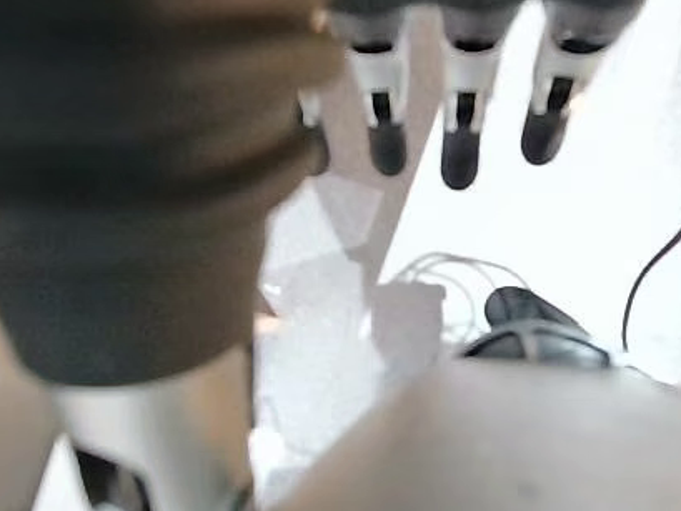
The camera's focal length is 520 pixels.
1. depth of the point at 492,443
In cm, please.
About 7.6 centimetres.
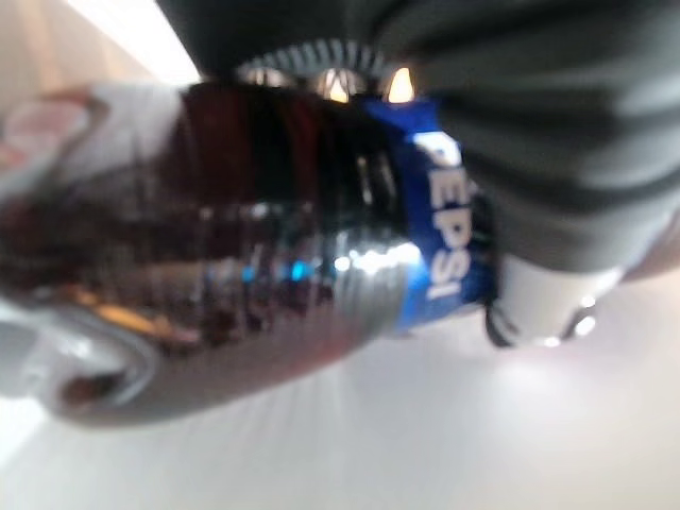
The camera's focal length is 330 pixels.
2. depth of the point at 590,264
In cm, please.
About 6.5 centimetres.
